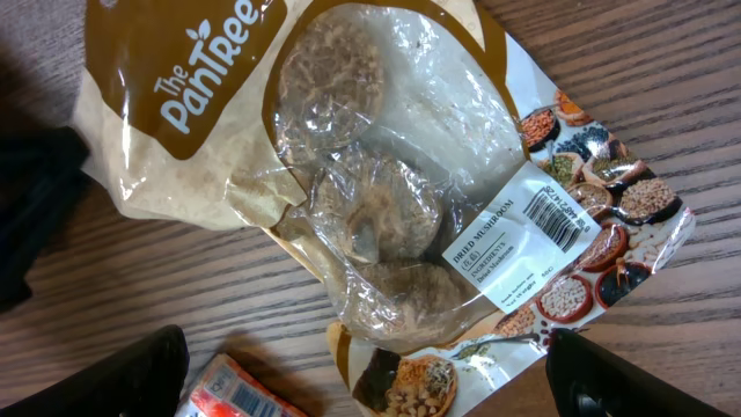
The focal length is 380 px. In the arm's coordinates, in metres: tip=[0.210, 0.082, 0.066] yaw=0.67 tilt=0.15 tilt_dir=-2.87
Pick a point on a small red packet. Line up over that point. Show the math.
Small red packet: pixel (227, 395)
Where the gripper would land: (385, 254)
Error right in the picture ~ -0.082 m
Error up in the picture ~ -0.097 m
Picture right, in the arm's axes = (cos(yaw), sin(yaw)) = (cos(0.67), sin(0.67)) = (0.784, 0.621)
Picture up, in the arm's axes = (-sin(yaw), cos(yaw)) = (-0.621, 0.784)
Move = error right * picture right + error up * picture up = -0.082 * (0.784, 0.621) + (-0.097) * (-0.621, 0.784) = (-0.004, -0.127) m
New position = tip + move = (0.210, 0.082) + (-0.004, -0.127) = (0.206, -0.045) m
Distance to move = sqrt((-0.004)**2 + (-0.127)**2) = 0.127 m
Already lined up (within 0.02 m)? 0.127 >= 0.02, so no
